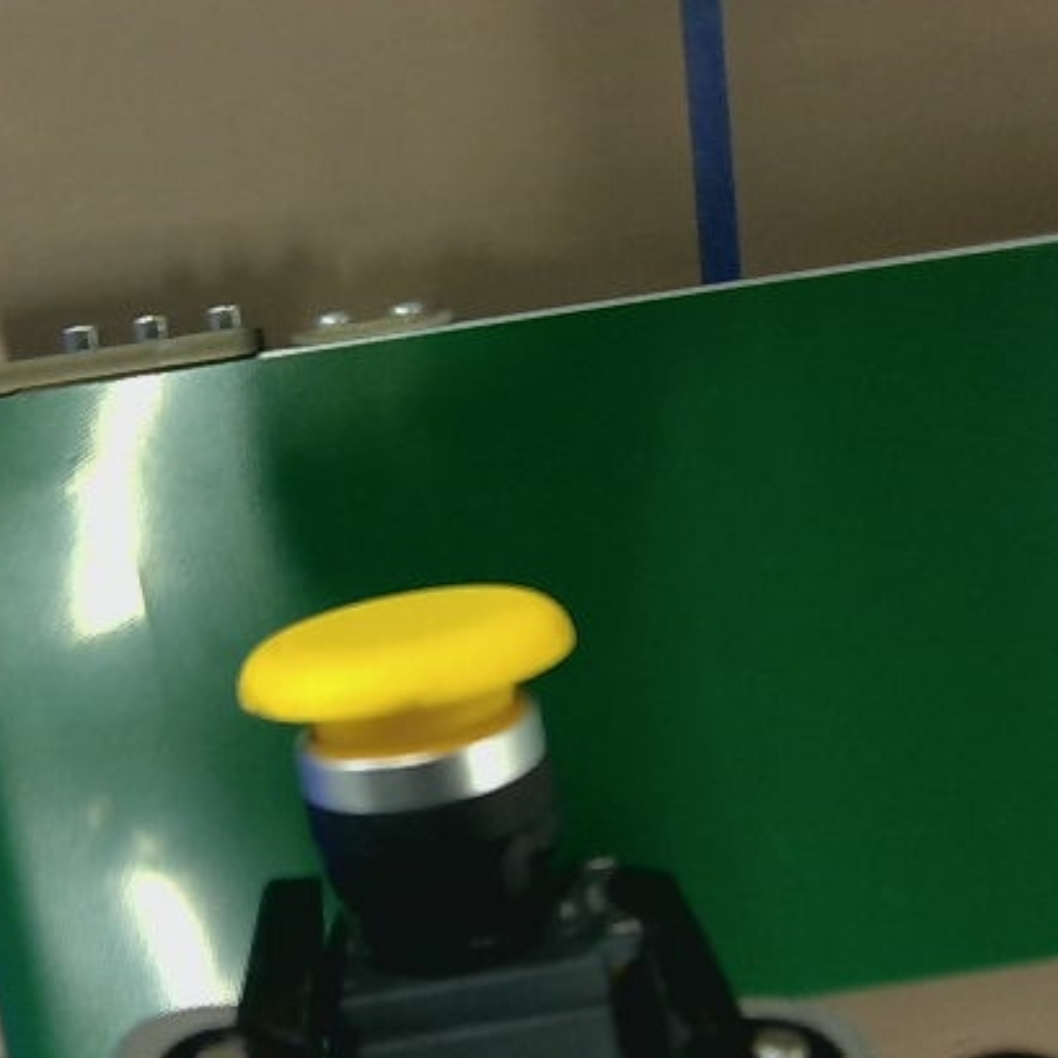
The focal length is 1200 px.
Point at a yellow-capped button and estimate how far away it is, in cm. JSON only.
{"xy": [417, 671], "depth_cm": 15.1}
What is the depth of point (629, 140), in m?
0.296
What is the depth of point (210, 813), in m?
0.249
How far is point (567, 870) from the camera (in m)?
0.156
